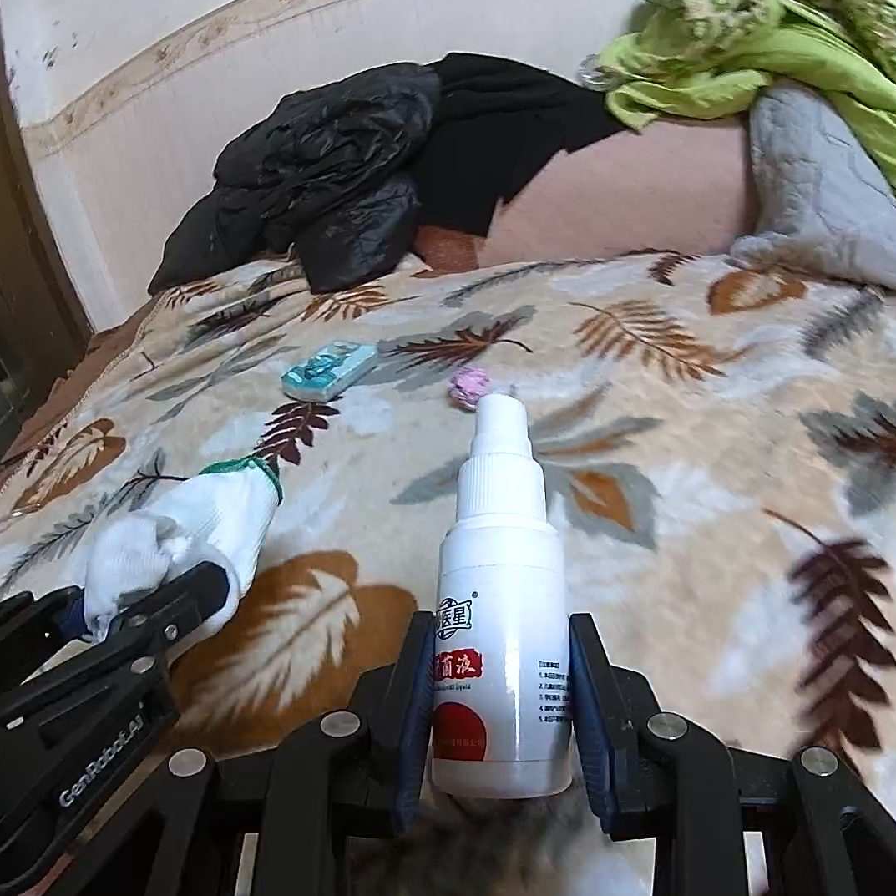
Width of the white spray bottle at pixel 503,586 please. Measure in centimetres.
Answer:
2.8 centimetres
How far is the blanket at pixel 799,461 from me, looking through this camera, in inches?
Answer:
10.9 inches
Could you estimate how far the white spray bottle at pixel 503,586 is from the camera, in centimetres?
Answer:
10.4 centimetres
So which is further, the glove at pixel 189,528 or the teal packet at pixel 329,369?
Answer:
the teal packet
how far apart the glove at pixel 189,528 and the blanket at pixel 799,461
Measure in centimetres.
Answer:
32.2 centimetres
